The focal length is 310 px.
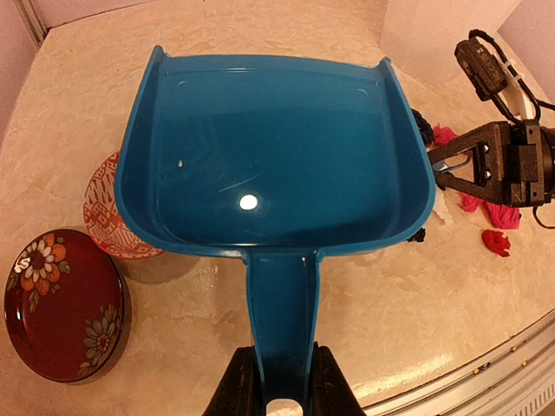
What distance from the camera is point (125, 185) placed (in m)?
0.091

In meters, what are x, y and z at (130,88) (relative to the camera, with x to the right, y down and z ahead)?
(-0.210, -0.170, 0.379)

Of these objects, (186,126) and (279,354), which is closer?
(279,354)

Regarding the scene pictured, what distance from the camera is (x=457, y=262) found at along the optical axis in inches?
12.54

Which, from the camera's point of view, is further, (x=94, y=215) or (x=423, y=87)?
(x=423, y=87)

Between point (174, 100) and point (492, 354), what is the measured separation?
40.4cm

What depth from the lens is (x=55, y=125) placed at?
346mm

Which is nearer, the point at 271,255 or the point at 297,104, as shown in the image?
the point at 271,255

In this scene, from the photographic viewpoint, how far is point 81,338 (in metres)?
0.242

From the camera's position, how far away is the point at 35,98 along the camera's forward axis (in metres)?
0.365

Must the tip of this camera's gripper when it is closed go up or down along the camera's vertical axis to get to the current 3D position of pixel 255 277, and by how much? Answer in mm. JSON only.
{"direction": "up", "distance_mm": 32}

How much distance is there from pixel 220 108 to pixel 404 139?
0.080 m

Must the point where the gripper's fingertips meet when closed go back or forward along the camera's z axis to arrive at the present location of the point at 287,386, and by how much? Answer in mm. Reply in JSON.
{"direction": "back", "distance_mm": 19}

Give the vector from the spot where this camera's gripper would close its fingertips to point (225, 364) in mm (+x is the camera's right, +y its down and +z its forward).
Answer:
(-50, 95, 164)

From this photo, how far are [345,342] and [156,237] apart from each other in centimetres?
24.7

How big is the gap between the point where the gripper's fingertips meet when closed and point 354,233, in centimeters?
5.4

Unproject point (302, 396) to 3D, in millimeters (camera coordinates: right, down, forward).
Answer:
(7, 53, 75)

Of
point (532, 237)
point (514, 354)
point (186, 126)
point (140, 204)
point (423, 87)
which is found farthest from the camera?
point (423, 87)

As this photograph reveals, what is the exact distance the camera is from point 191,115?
124 mm

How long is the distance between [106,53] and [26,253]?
1.132 ft

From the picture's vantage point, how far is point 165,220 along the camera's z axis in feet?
0.362

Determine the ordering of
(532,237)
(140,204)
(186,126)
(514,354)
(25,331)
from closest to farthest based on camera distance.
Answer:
(140,204), (186,126), (25,331), (514,354), (532,237)

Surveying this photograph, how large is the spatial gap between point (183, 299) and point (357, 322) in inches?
6.80

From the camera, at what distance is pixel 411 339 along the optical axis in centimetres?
28.0

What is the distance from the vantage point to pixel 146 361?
9.83 inches

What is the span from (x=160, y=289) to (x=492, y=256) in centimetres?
39.5

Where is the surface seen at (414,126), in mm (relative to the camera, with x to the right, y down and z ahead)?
(57, -34, 116)
